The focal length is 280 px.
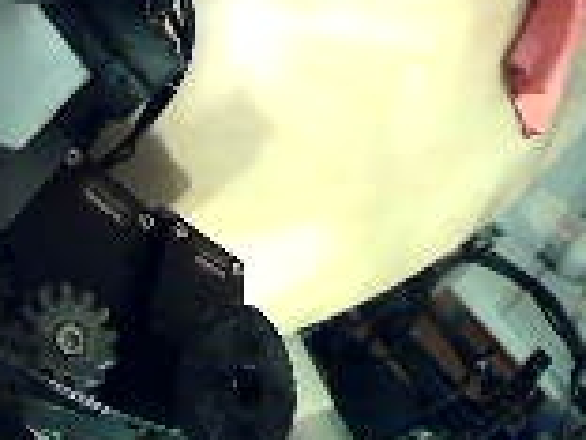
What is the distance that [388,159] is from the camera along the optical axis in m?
0.142

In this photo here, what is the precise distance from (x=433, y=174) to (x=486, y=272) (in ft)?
5.524

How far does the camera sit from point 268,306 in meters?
0.204

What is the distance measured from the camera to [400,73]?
0.345 ft

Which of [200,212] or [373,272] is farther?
[373,272]

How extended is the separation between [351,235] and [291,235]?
0.147 ft

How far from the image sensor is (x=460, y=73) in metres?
0.125

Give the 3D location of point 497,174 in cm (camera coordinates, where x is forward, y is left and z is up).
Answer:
(25.6, -20.0, 2.2)

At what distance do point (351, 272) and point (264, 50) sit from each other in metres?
0.178

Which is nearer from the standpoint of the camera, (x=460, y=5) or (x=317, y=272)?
(x=460, y=5)

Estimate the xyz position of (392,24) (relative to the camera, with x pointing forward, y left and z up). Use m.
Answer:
(0.086, -0.040, 0.068)

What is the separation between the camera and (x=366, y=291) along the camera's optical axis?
0.271 metres

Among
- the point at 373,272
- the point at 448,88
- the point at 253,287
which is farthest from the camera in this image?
the point at 373,272

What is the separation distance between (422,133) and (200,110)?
0.115 m

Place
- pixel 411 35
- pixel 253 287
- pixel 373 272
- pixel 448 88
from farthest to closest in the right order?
1. pixel 373 272
2. pixel 253 287
3. pixel 448 88
4. pixel 411 35

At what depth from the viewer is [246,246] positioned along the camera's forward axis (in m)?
0.142

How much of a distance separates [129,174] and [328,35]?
0.083 meters

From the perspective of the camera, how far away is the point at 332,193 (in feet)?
0.460

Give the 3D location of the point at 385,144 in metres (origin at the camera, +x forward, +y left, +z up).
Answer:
(0.132, -0.044, 0.033)

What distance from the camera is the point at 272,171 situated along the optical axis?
11.2cm

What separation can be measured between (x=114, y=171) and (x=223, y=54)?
0.054m

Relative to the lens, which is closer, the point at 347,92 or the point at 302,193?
the point at 347,92

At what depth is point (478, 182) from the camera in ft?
0.776
